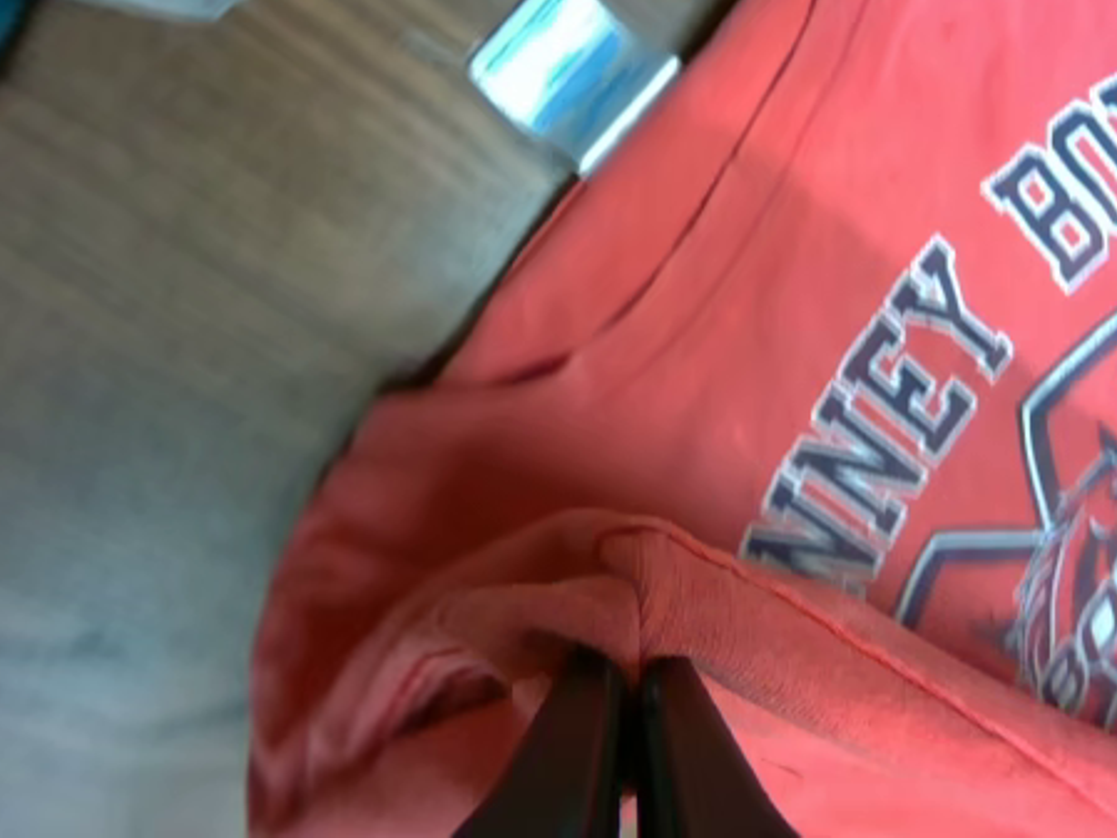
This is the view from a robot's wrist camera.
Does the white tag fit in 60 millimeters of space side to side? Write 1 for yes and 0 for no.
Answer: 1
